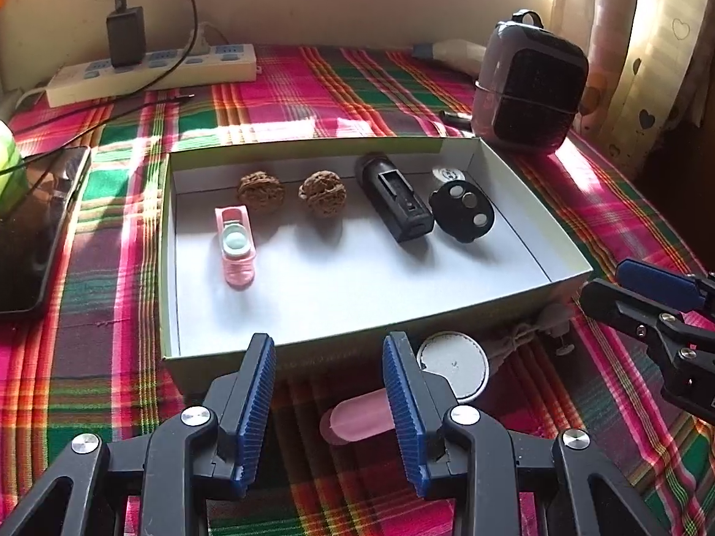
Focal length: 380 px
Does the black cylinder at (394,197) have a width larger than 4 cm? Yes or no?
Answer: No.
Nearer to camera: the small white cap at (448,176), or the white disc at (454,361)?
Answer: white disc
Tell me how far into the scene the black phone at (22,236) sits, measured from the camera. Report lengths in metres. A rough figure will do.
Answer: 0.19
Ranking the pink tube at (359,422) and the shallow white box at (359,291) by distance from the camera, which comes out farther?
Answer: shallow white box
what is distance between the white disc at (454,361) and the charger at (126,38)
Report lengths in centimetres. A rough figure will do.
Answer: 43
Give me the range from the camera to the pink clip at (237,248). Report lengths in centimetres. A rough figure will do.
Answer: 19
